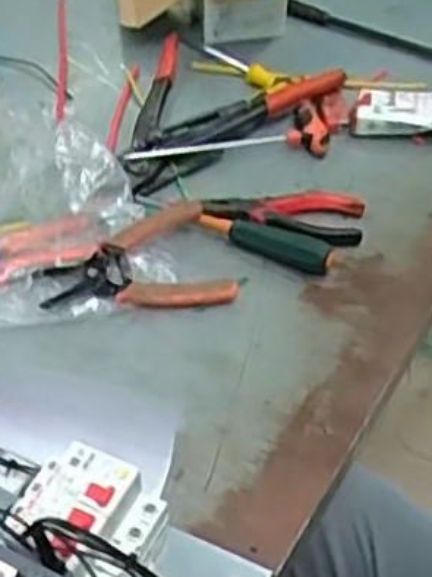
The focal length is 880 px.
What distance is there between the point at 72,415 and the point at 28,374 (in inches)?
1.87

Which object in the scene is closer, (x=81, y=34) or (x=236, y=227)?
(x=236, y=227)

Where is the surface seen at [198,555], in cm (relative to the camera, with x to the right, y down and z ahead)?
(-1.0, 16.0, 51.9)

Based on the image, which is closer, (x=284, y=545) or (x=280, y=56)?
(x=284, y=545)

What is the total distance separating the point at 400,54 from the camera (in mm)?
964

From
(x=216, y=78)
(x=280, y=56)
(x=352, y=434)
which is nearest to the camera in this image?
(x=352, y=434)

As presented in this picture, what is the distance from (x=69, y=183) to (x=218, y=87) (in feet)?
0.876

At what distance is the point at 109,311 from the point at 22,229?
0.376ft

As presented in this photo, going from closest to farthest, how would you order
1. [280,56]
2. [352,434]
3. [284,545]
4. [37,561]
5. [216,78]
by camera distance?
[37,561] → [284,545] → [352,434] → [216,78] → [280,56]

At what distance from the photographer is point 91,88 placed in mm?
909

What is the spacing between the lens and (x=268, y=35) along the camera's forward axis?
98.5 cm

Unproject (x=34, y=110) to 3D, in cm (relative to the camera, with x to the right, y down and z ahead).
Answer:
(-16.9, -16.4, 82.5)

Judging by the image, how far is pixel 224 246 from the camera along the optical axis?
28.49 inches

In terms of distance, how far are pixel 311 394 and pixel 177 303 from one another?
12.7cm

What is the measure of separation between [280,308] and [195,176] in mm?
181

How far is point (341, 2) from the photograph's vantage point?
1.413m

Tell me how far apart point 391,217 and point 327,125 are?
135 millimetres

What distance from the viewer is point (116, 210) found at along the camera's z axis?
73.0 cm

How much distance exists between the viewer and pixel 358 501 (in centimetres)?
63.6

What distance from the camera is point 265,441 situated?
591 mm

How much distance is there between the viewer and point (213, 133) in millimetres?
844

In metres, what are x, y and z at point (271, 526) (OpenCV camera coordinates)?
(0.035, 0.148, 0.543)
